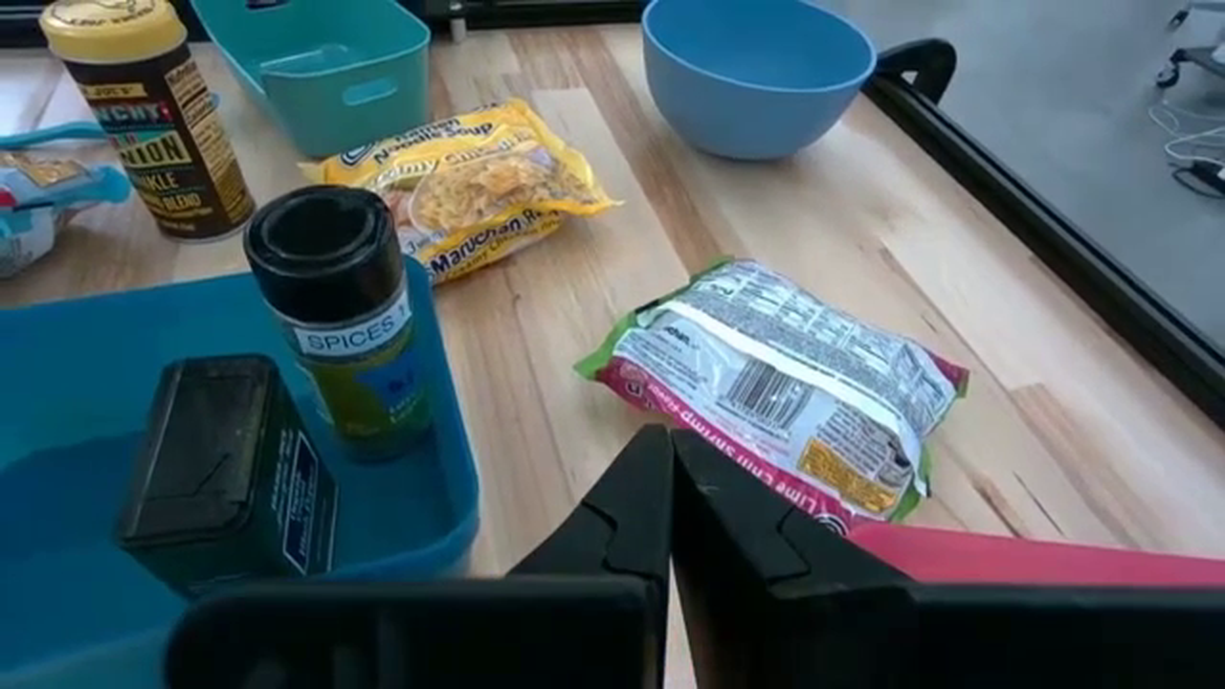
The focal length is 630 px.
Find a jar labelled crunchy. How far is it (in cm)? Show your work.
Position in the image: (142, 106)
Edges: (110, 137), (203, 81)
Size in pixels = √((203 - 110)² + (137 - 81)²) = 109 px
True size ≈ 4.8 cm
Distance = focal length · true size / size in pixels = 630 · 4.8 / 109 = 27.7 cm
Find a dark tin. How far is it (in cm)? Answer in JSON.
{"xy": [219, 469], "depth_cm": 16.2}
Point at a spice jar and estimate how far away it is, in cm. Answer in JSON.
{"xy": [355, 305], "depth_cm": 19.3}
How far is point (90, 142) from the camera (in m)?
0.375
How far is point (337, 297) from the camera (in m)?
0.188
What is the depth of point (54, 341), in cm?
22.1
